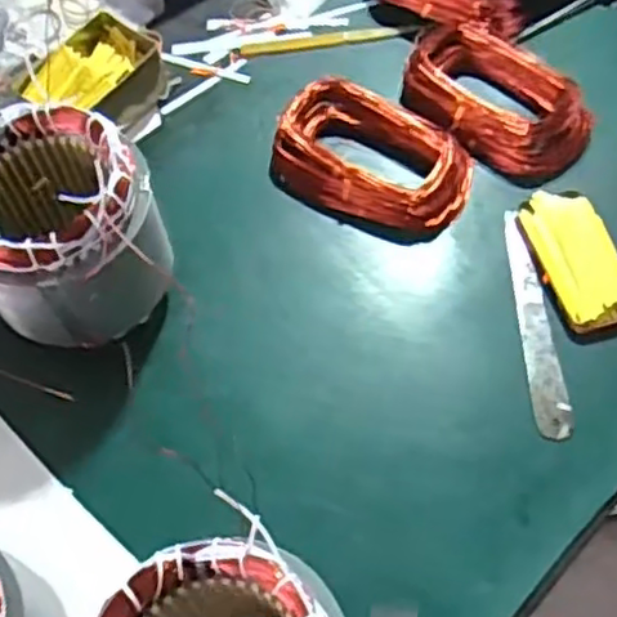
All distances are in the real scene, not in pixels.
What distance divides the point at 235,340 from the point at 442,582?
277 millimetres

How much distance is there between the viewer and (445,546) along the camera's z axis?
65.4 centimetres

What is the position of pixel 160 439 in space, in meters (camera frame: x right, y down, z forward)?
(-0.126, 0.112, 0.717)

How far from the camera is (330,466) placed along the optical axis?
705 millimetres

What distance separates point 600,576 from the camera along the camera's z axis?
4.562 ft

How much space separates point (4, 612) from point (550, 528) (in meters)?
0.391

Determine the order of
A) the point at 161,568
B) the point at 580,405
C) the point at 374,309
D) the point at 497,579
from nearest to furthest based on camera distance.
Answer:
the point at 161,568, the point at 497,579, the point at 580,405, the point at 374,309

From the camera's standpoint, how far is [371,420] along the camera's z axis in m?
0.725

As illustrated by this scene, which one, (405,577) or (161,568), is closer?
(161,568)

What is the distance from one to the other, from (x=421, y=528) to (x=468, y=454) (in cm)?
7.5

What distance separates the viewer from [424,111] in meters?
0.859

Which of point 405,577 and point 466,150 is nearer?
point 405,577

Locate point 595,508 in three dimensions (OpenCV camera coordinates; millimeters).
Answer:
(225, 157, 644)

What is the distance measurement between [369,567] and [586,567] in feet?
2.931

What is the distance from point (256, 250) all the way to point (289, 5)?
1.072 ft

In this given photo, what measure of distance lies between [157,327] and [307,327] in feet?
0.447

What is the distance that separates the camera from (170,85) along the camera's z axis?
2.916 feet

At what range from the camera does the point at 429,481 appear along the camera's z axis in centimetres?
68.9

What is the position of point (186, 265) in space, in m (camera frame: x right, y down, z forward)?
(-0.114, -0.040, 0.784)

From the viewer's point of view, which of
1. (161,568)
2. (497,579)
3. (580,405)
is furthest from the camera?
(580,405)

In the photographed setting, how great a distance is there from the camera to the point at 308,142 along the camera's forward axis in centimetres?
79.8

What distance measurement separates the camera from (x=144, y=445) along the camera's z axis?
28.10 inches

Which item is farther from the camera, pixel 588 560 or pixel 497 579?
pixel 588 560
